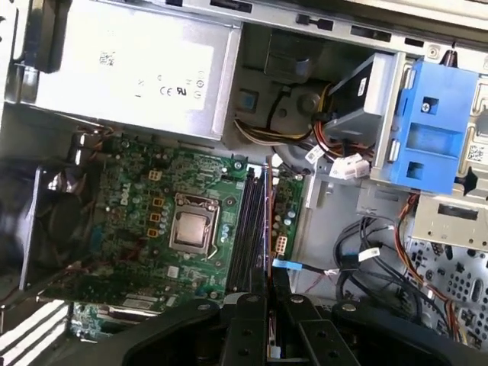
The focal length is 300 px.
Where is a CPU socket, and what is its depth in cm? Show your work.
Position in the image: (195, 217)
Opposite edges: (189, 252), (198, 196)
Apparent size = √((198 − 189)² + (252 − 196)²) = 57 px
Real size ≈ 6.7 cm
Distance from the camera = focal length × real size ÷ apparent size = 300 × 6.7 ÷ 57 = 35.3 cm
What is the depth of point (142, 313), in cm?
28.8
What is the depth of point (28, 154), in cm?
22.7
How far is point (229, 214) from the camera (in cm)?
35.6
